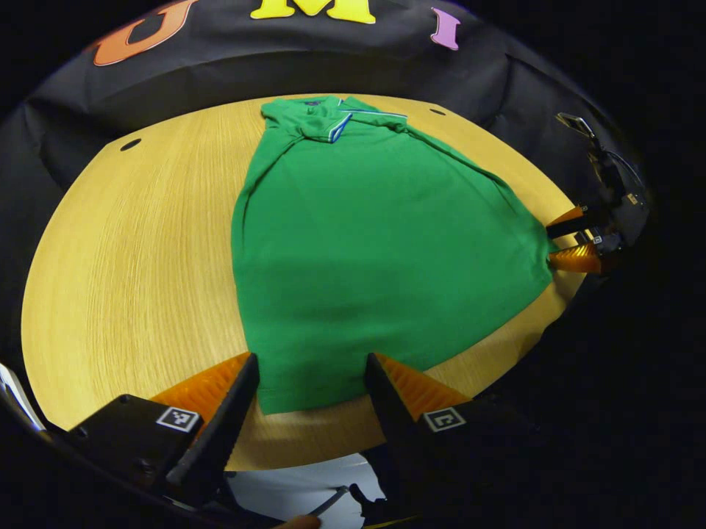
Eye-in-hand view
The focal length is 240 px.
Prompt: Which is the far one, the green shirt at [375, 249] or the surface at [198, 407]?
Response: The green shirt at [375, 249].

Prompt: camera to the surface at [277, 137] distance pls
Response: 10.3 in.

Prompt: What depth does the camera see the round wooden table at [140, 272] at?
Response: 5.4 in.

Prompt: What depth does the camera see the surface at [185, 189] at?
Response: 7.8 in.

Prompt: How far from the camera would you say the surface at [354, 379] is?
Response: 5.1 in.

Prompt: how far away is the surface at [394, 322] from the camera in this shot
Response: 6.0 in.

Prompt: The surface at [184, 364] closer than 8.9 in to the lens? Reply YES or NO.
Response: YES.

